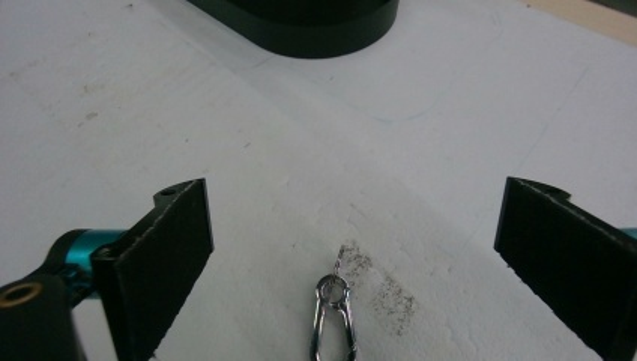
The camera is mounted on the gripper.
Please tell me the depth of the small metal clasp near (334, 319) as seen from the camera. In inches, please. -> 6.6in
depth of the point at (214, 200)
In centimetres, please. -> 20.6cm
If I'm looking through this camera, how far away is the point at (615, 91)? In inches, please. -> 9.5in
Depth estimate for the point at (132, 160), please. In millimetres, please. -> 225mm
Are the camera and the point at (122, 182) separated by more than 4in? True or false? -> true
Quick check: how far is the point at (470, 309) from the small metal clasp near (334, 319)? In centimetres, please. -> 7.1cm
